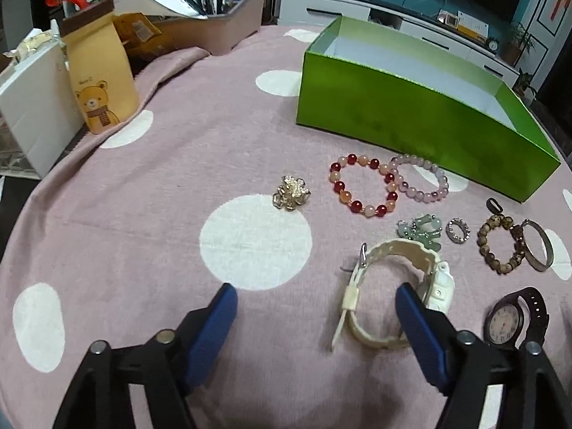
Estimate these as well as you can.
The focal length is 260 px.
Taking the gold brooch located at (290, 194) as reference, the white watch located at (434, 289) appears on the right side in the photo.
To be in the horizontal centre of the wrist-camera image, the green box located at (388, 88) would need to be nudged to the left.
Camera depth of the gold brooch located at (290, 194) relative to the white watch located at (434, 289): farther.
In image terms, the vertical direction the gold brooch located at (290, 194) must move to reach the green box located at (388, 88) is up.
